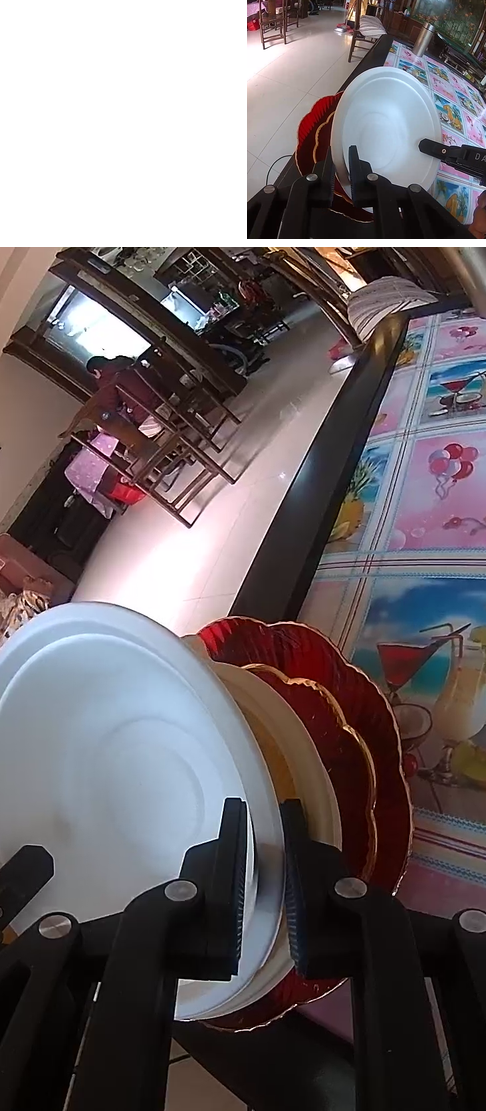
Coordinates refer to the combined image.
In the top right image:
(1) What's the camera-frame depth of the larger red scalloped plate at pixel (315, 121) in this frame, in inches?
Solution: 7.5
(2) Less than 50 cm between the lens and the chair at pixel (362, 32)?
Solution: No
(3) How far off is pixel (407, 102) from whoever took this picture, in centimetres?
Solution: 18.1
